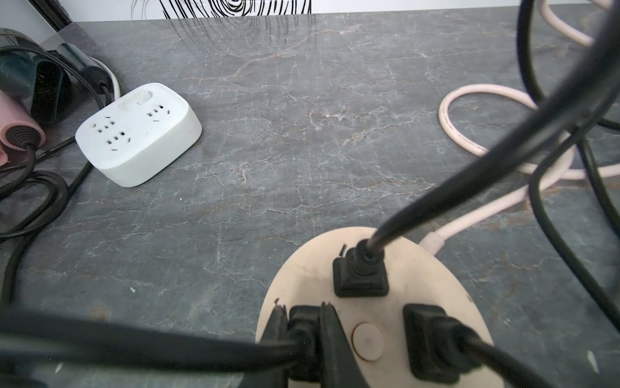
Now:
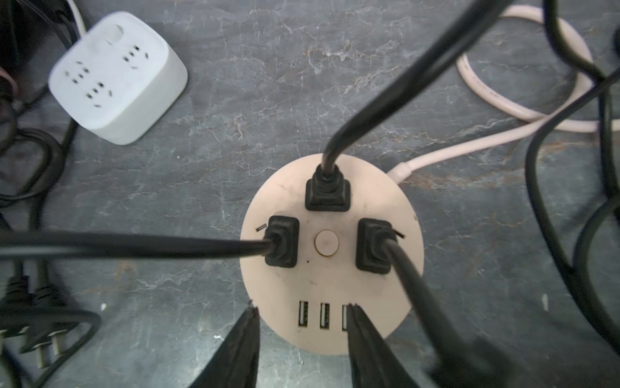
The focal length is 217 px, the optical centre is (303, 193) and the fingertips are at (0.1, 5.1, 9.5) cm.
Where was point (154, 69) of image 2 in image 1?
[173, 121]
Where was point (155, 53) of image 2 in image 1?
[176, 110]
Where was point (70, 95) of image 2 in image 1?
[92, 141]
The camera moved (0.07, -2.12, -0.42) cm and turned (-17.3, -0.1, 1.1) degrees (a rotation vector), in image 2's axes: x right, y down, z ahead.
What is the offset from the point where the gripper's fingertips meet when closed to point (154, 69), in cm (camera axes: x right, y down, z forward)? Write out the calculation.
In image 1: (173, 121)
Lens distortion: small
With the camera's turn undone = (173, 121) rotated by (17.3, 0.1, -1.1) degrees = (150, 41)
Shift in y = 41 − 69 = -28 px
Pixels from centre = 41 − 193 = -152 px
Depth = (focal length × move down − pixels from centre × move ahead) / shift = (217 × (-2.12) − (-152) × (-0.42)) / (-28) = (-460.04 − 63.84) / (-28) = -523.88 / (-28) = 18.7 cm
Right of the camera ≈ -12.9 cm
Down from the camera ≈ -10.0 cm
Offset = (right, down, depth) − fingertips = (-12.9, -10.0, 18.7) − (0.1, 5.1, 9.5) = (-13.0, -15.1, 9.2) cm
If I closed now, would that point be between the fingertips? no
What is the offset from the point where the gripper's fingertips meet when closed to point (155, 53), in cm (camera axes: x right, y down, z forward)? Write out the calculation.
In image 1: (176, 110)
Lens distortion: small
With the camera's turn undone = (176, 110) rotated by (17.3, 0.1, -1.1) degrees = (150, 25)
Shift in y = 25 − 53 = -28 px
Pixels from centre = 25 − 193 = -168 px
Depth = (focal length × move down − pixels from centre × move ahead) / shift = (217 × (-2.12) − (-168) × (-0.42)) / (-28) = (-460.04 − 70.56) / (-28) = -530.6 / (-28) = 18.9 cm
Right of the camera ≈ -12.9 cm
Down from the camera ≈ -11.3 cm
Offset = (right, down, depth) − fingertips = (-12.9, -11.3, 18.9) − (0.1, 5.1, 9.5) = (-13.0, -16.4, 9.4) cm
If I closed now, would that point be between the fingertips? no
